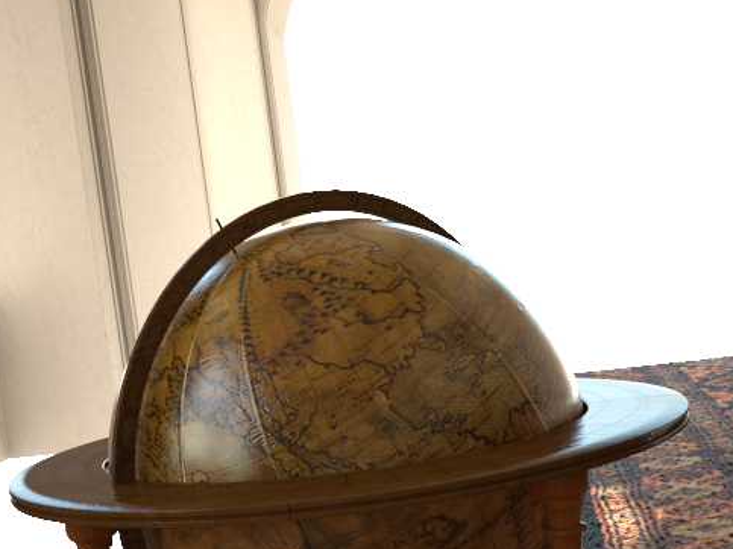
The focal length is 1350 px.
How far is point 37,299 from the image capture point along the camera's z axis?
32.4ft

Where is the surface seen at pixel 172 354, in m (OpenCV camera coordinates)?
(-0.33, 0.14, 2.30)

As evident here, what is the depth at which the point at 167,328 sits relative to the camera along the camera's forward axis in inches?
91.7

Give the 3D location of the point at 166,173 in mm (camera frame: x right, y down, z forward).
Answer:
(-1755, -879, 11830)

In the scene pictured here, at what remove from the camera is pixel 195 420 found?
7.25 feet

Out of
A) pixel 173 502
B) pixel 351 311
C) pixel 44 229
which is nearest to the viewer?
pixel 173 502

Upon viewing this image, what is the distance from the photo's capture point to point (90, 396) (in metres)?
9.87

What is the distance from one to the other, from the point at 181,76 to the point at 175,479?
36.0ft

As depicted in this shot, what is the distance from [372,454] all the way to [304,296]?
0.30 m

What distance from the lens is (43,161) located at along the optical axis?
32.2ft

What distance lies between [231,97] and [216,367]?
616 inches

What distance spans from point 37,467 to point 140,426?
14.9 inches

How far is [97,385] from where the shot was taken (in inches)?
388

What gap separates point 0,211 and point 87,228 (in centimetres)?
67

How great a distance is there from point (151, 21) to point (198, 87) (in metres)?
5.67

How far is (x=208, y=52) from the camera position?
17.6 metres

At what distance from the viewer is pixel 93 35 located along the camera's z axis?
10.2 meters

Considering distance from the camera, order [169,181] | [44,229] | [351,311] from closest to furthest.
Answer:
[351,311]
[44,229]
[169,181]

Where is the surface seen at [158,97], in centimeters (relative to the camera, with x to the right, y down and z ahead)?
(-183, -154, 1191)

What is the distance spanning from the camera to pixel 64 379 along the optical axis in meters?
9.88

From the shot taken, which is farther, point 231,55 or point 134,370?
point 231,55

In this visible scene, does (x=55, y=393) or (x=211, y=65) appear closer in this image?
(x=55, y=393)

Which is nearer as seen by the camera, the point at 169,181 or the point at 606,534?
the point at 606,534
